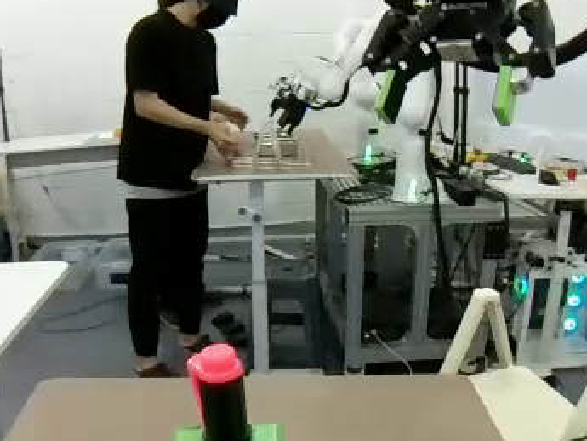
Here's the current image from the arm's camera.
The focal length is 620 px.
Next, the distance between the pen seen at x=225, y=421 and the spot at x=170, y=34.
2.17 m
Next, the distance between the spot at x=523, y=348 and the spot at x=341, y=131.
1.77 m
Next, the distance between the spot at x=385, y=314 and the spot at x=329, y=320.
0.25 m
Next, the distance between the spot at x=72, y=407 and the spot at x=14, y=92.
3.80 m
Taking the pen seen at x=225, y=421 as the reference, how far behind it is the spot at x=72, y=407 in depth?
0.60 m
